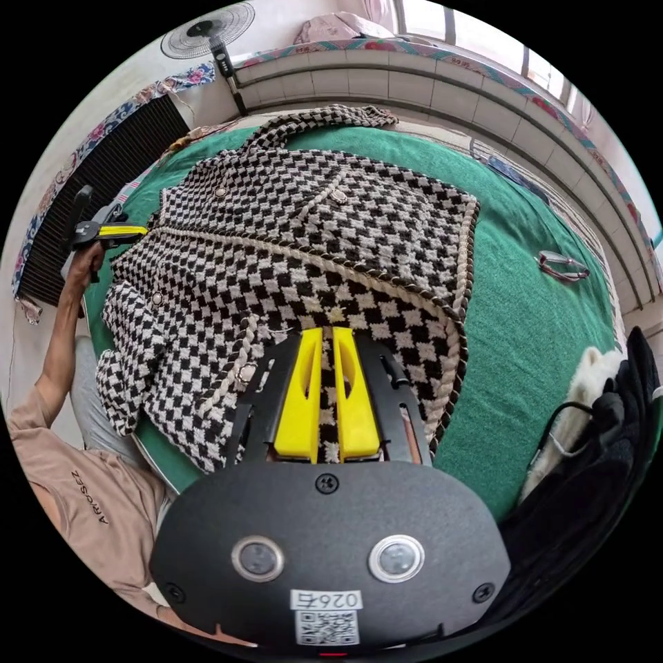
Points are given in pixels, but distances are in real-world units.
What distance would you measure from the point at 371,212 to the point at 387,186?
0.064m

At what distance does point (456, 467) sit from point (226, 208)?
1.512 ft

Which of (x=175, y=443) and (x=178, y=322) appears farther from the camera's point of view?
(x=178, y=322)

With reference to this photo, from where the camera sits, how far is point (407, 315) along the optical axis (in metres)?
0.160

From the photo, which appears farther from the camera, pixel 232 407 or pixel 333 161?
pixel 333 161

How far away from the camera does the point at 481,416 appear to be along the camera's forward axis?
15.8 cm

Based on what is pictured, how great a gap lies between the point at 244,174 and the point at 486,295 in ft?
1.343

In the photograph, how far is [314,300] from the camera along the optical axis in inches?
6.96

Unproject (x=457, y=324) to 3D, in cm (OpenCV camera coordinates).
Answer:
(10.0, -0.9, 13.7)

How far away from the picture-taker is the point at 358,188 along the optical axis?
21.6cm

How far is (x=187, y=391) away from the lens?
185mm

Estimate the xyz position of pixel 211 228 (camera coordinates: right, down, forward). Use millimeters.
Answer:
(-177, -155, 226)

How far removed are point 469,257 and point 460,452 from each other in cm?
20.7

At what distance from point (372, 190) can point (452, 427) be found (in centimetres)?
29.6

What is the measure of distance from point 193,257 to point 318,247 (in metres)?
0.187

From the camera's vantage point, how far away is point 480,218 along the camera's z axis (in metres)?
0.211

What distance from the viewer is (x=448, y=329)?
14.2 centimetres

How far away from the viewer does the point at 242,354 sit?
0.611 ft

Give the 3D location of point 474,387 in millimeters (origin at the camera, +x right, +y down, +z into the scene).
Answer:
(147, 53, 166)

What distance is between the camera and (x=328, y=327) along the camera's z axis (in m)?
0.173
